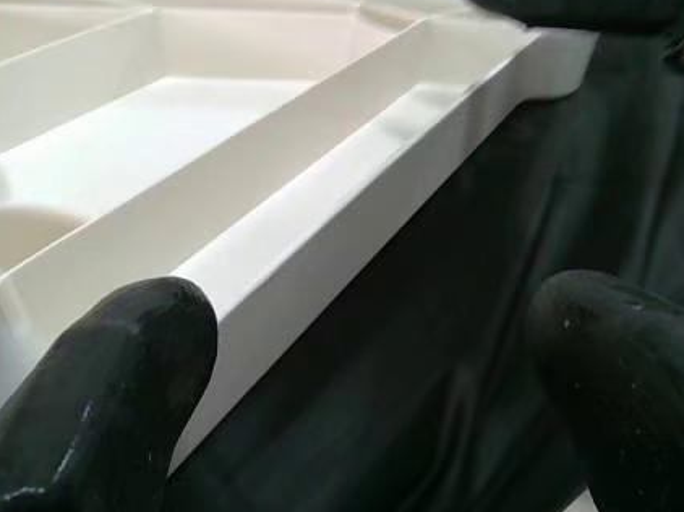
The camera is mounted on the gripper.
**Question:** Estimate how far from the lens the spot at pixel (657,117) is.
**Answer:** Depth: 11.8 inches.

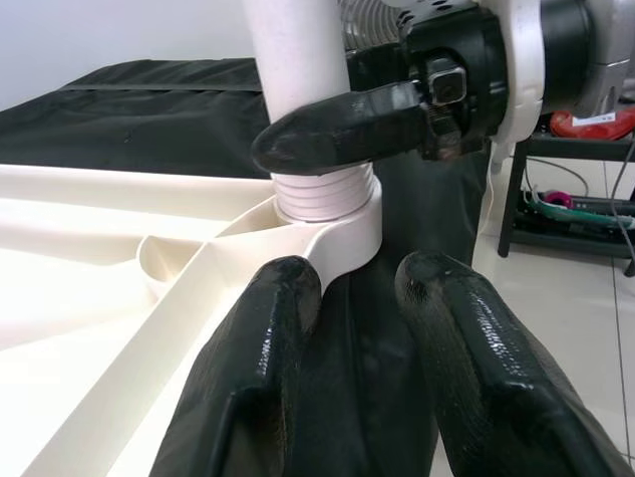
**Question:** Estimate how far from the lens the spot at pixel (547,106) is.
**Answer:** Depth: 5.6 inches.

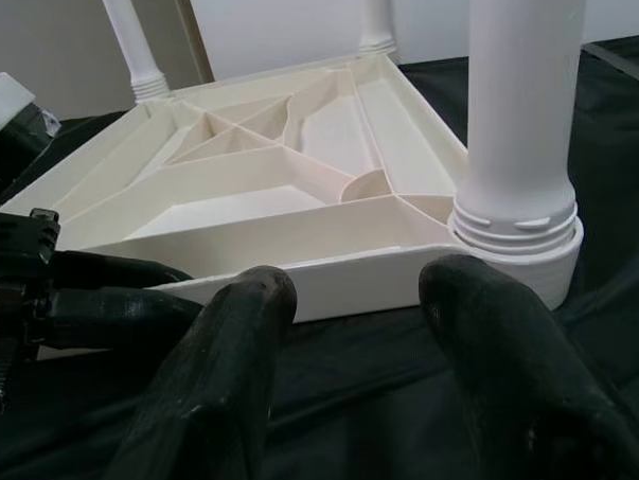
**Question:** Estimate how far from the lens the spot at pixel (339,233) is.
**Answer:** Depth: 8.3 inches.

